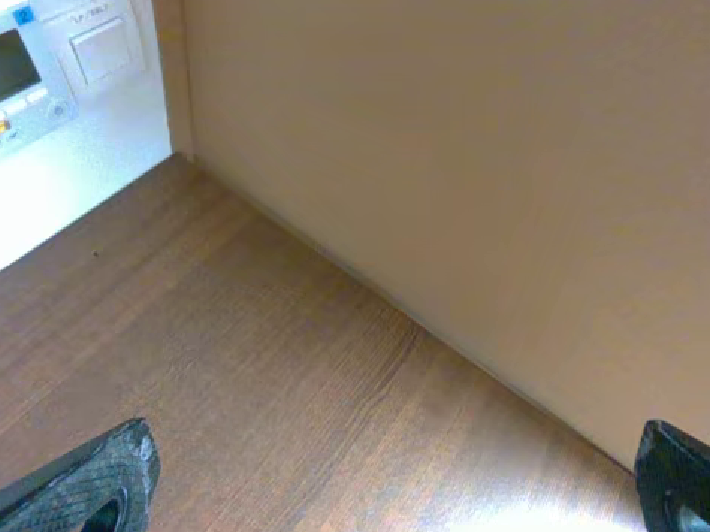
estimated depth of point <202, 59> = 54.3 centimeters
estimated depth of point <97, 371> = 52.0 centimeters
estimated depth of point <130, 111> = 56.9 centimeters
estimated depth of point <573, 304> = 43.9 centimeters
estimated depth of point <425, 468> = 51.6 centimeters
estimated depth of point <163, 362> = 53.4 centimeters
